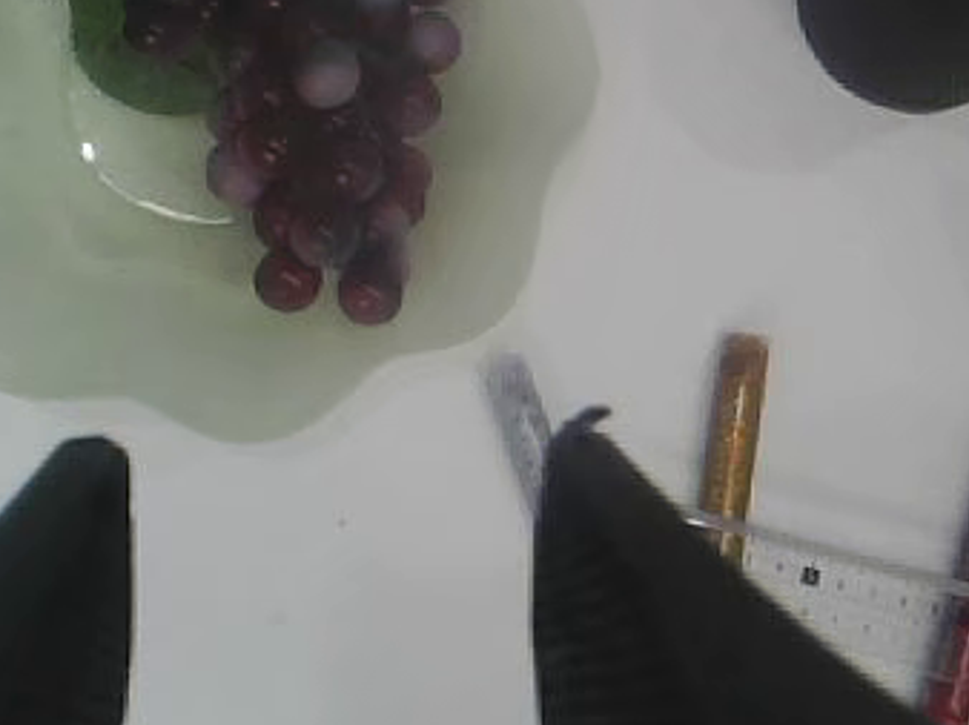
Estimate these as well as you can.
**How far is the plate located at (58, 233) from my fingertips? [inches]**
12.5 inches in a straight line.

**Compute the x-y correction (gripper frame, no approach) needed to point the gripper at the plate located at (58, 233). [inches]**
Go 3.2 inches left and 3.9 inches down.

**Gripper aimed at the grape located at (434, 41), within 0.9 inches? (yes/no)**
no

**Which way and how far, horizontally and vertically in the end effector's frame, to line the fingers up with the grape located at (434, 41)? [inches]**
You'd move 1.2 inches right and 1.4 inches down.

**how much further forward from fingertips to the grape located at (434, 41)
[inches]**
About 10.9 inches along the axis.

